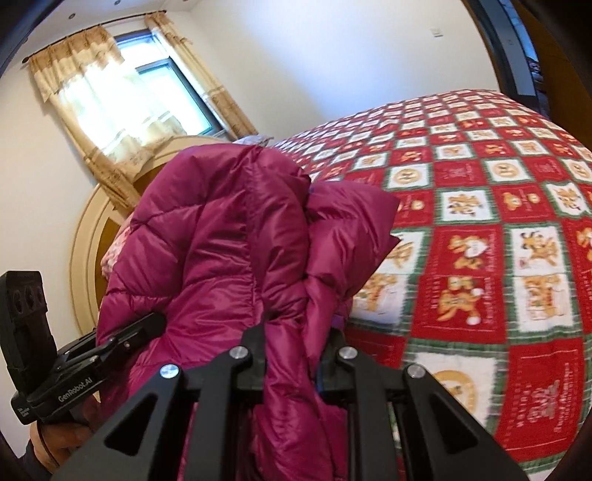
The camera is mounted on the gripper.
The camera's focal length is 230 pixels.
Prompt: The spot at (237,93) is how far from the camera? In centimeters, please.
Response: About 189.6 centimeters

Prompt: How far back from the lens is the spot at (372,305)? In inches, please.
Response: About 8.5 inches

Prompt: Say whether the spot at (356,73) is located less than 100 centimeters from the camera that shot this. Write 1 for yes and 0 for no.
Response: 0

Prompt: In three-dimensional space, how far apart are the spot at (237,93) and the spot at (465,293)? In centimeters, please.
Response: About 252.9 centimeters

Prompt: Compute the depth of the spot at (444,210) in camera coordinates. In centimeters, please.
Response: About 24.5 centimeters

